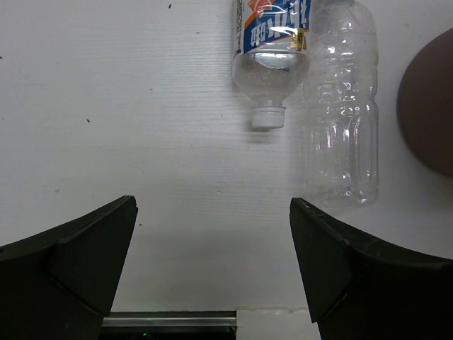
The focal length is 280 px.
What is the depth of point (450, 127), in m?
0.249
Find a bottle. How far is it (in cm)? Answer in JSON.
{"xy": [271, 28], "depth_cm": 21.8}
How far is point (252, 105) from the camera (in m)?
0.286
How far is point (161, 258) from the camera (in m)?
0.299
